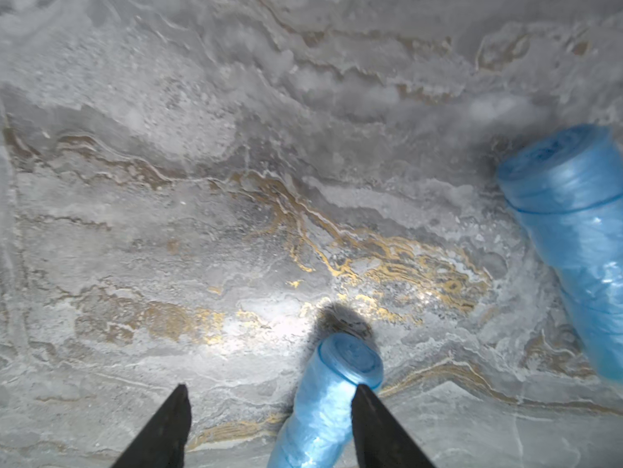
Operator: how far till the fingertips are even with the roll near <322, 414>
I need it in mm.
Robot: 33
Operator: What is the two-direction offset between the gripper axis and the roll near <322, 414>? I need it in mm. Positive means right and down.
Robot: 26, 54
